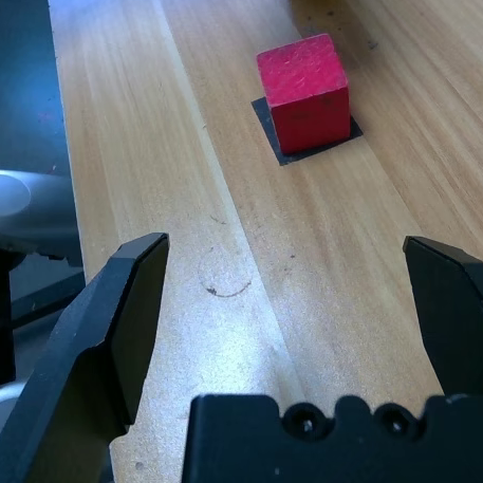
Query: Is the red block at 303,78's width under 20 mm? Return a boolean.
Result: false
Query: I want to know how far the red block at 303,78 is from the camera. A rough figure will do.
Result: 202 mm
